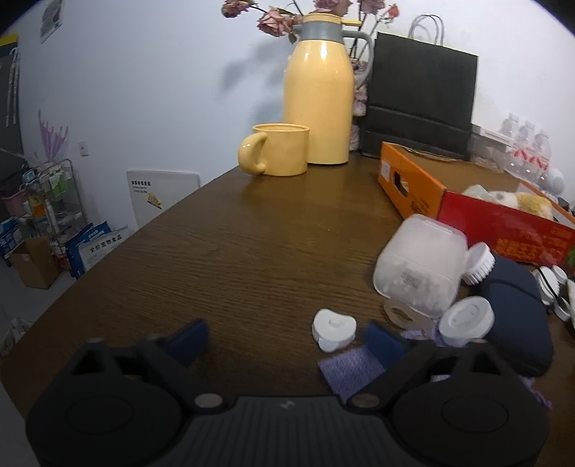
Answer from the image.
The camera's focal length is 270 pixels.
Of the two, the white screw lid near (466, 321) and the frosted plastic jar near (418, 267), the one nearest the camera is the white screw lid.
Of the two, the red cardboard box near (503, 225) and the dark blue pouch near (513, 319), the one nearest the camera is the dark blue pouch.
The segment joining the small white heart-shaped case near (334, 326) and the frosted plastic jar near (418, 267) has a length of 3 inches.
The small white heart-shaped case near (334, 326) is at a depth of 6 inches.
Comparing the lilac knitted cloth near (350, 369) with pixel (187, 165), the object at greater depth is pixel (187, 165).
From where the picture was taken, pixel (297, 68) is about 15 inches away.
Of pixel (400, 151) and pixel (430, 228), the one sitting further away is pixel (400, 151).
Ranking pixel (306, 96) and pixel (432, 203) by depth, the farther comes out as pixel (306, 96).
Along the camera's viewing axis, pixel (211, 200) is 13 inches out.
